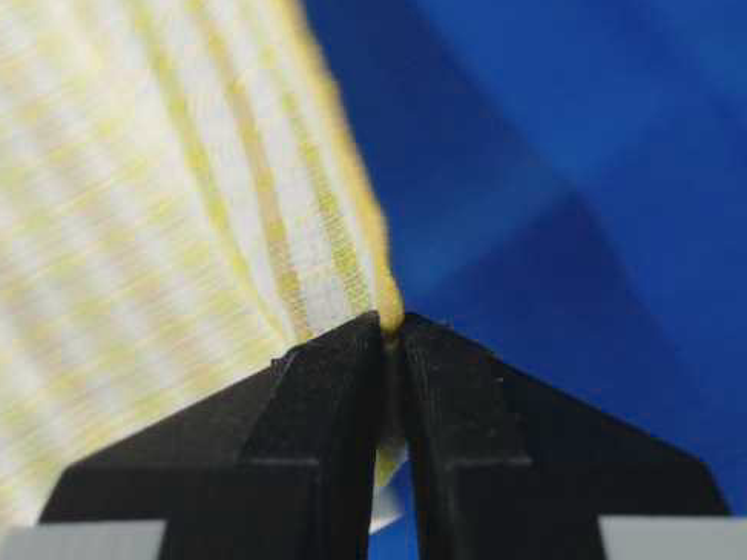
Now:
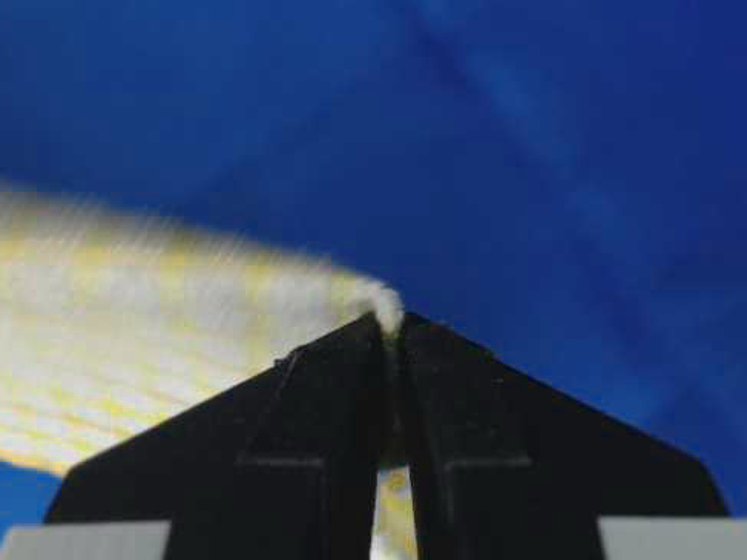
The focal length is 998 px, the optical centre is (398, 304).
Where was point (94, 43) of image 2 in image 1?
out of view
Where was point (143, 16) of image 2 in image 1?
out of view
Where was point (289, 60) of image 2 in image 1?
out of view
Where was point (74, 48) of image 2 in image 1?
out of view
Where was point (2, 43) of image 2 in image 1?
out of view
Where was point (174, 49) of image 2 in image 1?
out of view
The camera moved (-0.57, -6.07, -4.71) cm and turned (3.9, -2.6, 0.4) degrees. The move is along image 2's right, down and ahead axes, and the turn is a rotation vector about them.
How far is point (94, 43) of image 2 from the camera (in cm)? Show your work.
Match in image 1: out of view, so can't triangulate
Estimated depth ≈ 35.3 cm
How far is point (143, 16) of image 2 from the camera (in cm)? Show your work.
Match in image 1: out of view, so can't triangulate
Estimated depth ≈ 35.2 cm
